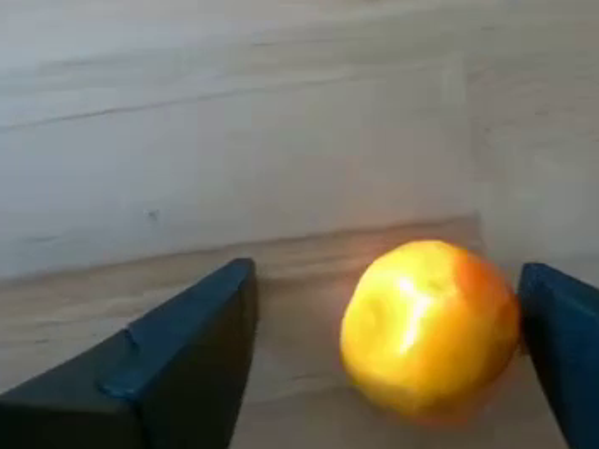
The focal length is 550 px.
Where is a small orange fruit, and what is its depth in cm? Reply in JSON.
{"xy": [431, 326], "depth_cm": 8.9}
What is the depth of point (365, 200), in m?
0.11
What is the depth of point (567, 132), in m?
0.11
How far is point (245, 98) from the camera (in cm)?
10.4
